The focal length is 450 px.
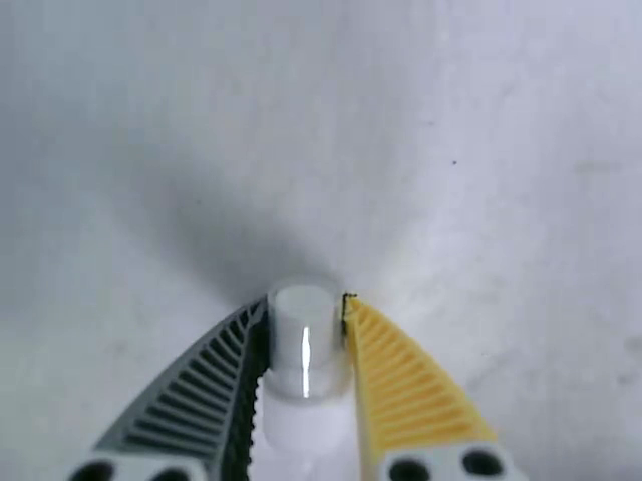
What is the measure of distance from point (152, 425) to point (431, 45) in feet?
0.349

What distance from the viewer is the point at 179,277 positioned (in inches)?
5.00

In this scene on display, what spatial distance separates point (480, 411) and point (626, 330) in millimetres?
54

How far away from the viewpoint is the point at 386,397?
9.5 centimetres

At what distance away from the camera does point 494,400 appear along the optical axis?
0.148m

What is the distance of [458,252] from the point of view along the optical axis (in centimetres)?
13.1

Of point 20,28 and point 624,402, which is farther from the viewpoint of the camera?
point 624,402

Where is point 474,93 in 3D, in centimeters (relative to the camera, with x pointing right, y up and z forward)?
(4.1, 4.0, 12.1)

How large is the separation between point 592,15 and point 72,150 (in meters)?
0.137

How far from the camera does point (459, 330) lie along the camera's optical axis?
5.53 inches

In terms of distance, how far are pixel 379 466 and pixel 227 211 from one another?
2.98 inches

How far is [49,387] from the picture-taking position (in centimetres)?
13.3

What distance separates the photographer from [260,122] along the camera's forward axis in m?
0.115

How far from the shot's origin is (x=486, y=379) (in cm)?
14.6

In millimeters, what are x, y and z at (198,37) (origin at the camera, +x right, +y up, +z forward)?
(-30, 50, 110)

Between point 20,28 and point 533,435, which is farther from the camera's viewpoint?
point 533,435

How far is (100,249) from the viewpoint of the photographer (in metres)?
0.123

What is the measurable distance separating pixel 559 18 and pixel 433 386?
0.317 feet

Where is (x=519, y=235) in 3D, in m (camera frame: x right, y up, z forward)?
(0.058, 0.002, 0.134)

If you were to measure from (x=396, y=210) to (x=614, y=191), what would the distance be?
0.065 meters
